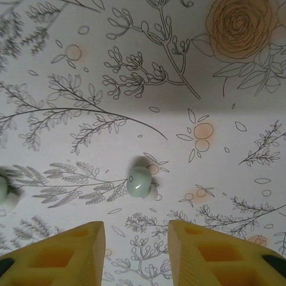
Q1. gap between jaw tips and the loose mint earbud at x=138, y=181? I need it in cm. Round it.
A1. 6

